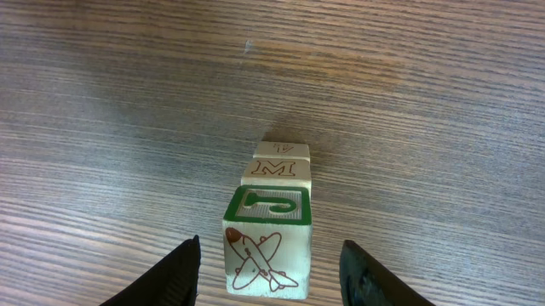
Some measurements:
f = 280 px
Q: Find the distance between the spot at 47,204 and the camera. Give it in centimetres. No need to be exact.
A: 21 cm.
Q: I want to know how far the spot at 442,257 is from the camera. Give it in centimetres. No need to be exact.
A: 19 cm.
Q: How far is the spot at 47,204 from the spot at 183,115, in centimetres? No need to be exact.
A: 13 cm.
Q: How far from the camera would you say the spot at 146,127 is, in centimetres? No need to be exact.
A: 18 cm.
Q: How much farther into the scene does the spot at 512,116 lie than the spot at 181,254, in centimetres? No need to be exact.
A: 8 cm.
